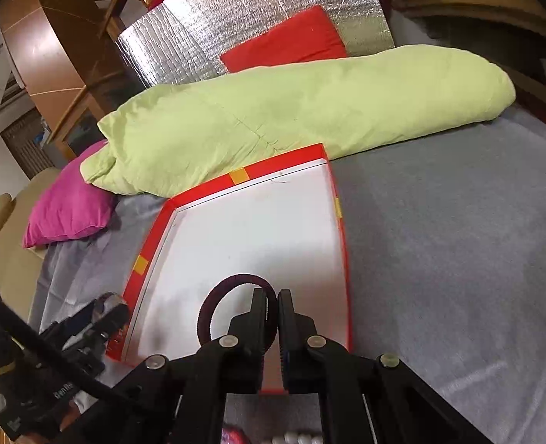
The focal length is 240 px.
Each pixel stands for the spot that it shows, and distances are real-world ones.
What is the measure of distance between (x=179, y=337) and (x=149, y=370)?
6.62 inches

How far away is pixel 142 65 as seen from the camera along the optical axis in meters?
0.721

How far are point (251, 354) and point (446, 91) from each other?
35.3cm

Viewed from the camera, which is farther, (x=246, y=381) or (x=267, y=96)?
(x=267, y=96)

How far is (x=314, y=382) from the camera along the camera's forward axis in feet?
0.210

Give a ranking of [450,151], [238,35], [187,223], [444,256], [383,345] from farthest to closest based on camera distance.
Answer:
[238,35] > [187,223] > [450,151] > [444,256] > [383,345]

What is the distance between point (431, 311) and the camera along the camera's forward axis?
130 mm

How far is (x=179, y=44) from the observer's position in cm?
67.1

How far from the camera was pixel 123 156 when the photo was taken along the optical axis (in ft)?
1.213

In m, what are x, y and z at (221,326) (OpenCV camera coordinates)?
(-0.045, 0.090, 0.186)

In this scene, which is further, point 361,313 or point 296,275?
point 296,275

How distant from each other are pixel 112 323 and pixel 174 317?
0.256ft

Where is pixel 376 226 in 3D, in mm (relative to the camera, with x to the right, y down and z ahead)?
(95, 3, 203)

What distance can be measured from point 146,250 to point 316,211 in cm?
24.0

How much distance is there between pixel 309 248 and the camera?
0.210m

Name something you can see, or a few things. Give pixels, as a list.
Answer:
- dark maroon ring bracelet (222, 289)

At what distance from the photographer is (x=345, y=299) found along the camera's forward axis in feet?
0.535

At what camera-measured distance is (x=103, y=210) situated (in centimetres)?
46.2
